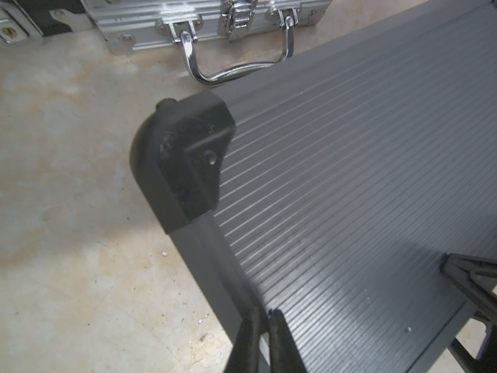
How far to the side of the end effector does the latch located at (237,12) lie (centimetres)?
left: 1.3 cm

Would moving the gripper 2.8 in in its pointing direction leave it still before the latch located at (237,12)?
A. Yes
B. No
A

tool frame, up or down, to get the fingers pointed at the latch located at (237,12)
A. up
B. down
A

